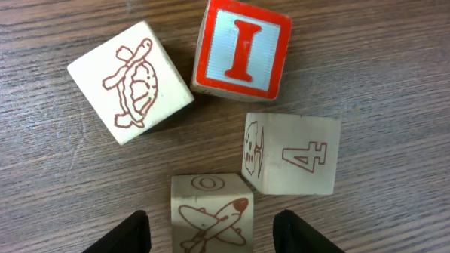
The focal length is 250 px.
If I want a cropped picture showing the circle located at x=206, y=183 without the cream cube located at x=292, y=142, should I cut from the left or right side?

right

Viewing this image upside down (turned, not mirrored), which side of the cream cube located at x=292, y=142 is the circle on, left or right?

right

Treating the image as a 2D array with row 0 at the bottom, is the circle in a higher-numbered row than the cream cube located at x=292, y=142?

no

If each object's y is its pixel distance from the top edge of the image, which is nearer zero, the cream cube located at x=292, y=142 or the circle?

the cream cube

